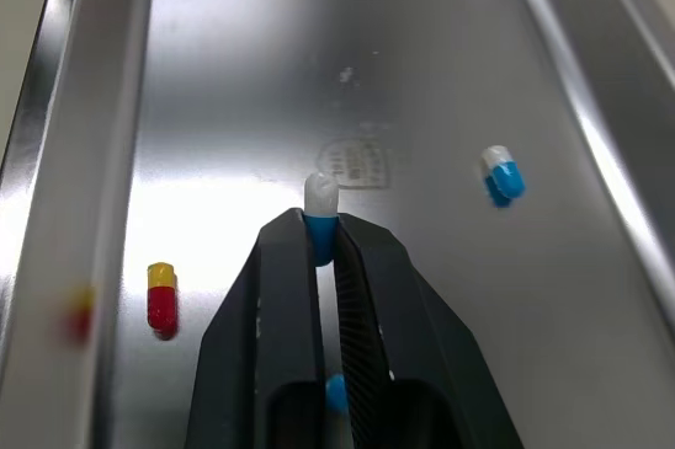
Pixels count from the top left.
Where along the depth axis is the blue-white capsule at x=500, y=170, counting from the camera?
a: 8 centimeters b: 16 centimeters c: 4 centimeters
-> b
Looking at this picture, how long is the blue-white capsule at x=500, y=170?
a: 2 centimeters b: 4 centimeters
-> a
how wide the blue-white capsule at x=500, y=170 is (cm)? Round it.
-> 1 centimeter.
